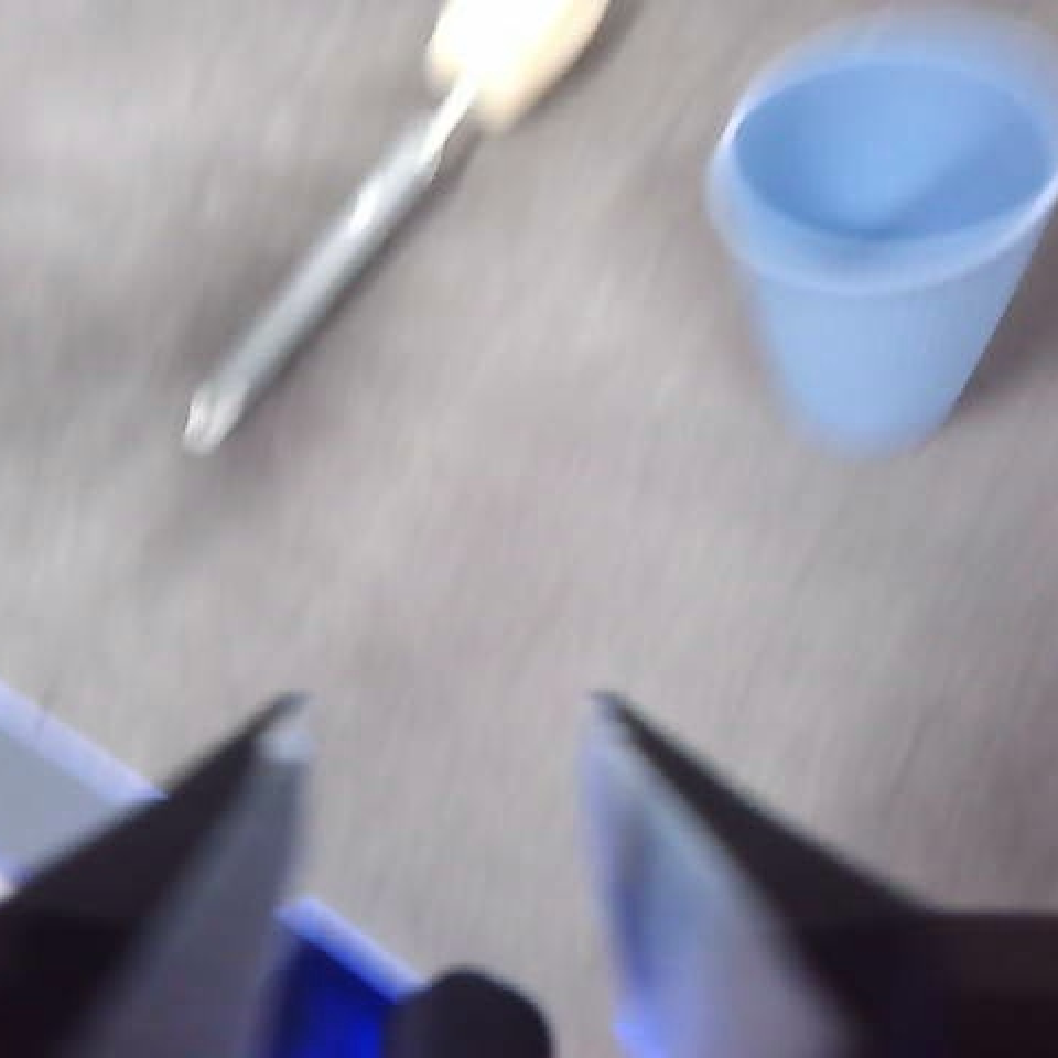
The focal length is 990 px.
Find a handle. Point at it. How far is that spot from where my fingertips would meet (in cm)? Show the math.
Where the fingertips would meet: at (448, 717), depth ≈ 13.4 cm
Handle: at (411, 166), depth ≈ 43.0 cm
Ahead = object depth − fingertip depth = 43.0 − 13.4 = 29.6 cm
Right of the fingertips ≈ -1.6 cm
Down from the fingertips ≈ -18.1 cm
Total distance = √(ahead² + right² + down²) = √(29.6² + (-1.6)² + (-18.1)²) = 34.7 cm
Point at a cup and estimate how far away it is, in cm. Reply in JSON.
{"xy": [889, 175], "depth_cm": 30.0}
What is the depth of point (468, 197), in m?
0.43
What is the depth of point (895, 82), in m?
0.28
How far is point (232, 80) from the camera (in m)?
0.52
